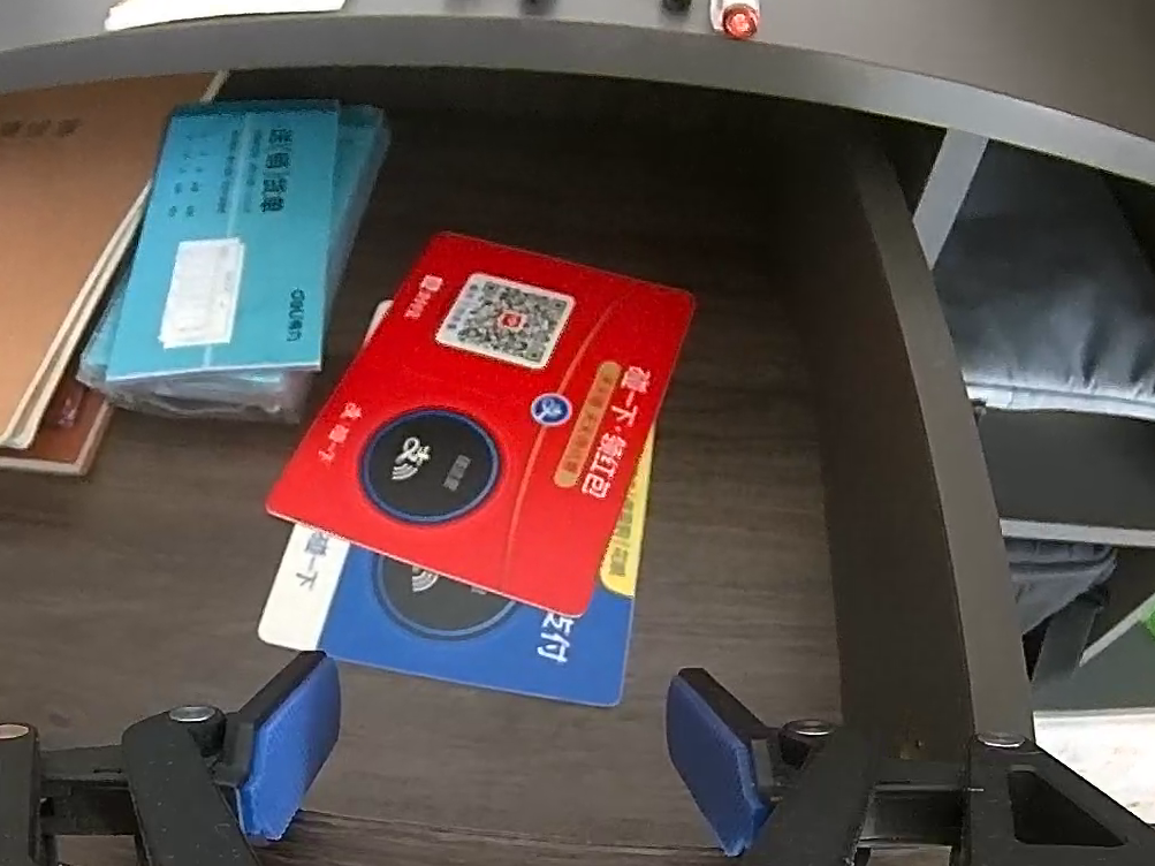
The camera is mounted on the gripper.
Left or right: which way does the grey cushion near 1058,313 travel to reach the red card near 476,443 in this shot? left
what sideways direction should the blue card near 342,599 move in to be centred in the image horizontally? right
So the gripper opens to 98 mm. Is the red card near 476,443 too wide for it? yes
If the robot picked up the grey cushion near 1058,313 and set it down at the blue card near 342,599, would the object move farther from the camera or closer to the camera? closer
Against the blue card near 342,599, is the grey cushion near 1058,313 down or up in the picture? up
